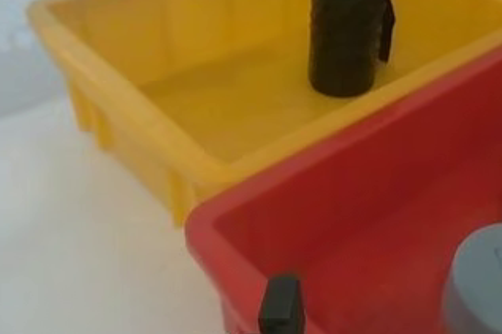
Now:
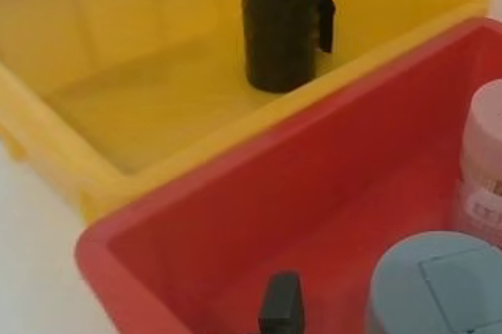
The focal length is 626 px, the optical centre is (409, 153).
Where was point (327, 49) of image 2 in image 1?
[383, 59]
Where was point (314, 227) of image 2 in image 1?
[378, 222]
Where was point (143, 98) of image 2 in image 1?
[216, 99]
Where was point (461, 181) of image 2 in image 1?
out of view
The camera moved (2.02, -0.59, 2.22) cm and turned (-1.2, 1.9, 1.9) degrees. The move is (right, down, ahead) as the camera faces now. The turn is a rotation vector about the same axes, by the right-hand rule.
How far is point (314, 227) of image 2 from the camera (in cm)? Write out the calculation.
In image 1: (378, 222)
Lens distortion: small
Corrected for the turn = (378, 222) rotated by (1.2, -1.9, -1.9) degrees = (359, 210)
Parallax in x = 359 - 314 = 45 px
Pixels from centre = 359 - 409 = -50 px
Depth = (focal length · move right - pixels from centre · move ahead) / parallax = (626 · 2.02 - (-50) · 2.22) / 45 = (1264.52 - (-111)) / 45 = 1375.52 / 45 = 30.6 cm
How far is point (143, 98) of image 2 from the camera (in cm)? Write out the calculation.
In image 1: (216, 99)
Lens distortion: small
Corrected for the turn = (216, 99) rotated by (1.2, -1.9, -1.9) degrees = (191, 92)
Parallax in x = 191 - 143 = 48 px
Pixels from centre = 191 - 409 = -218 px
Depth = (focal length · move right - pixels from centre · move ahead) / parallax = (626 · 2.02 - (-218) · 2.22) / 48 = (1264.52 - (-483.96)) / 48 = 1748.48 / 48 = 36.4 cm
